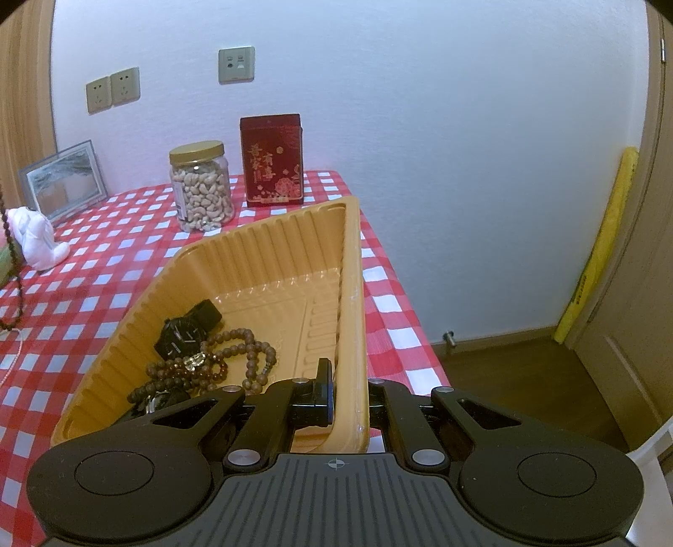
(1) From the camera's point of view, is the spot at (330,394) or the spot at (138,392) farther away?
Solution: Looks like the spot at (138,392).
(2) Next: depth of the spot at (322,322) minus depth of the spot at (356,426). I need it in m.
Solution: by 0.143 m
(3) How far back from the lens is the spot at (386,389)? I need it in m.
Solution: Somewhere near 0.096 m.
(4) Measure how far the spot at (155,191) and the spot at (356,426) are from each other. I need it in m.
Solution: My estimate is 0.787 m.
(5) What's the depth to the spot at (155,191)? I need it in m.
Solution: Estimated at 0.664 m.
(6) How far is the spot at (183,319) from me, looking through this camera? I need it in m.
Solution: I'd estimate 0.236 m.
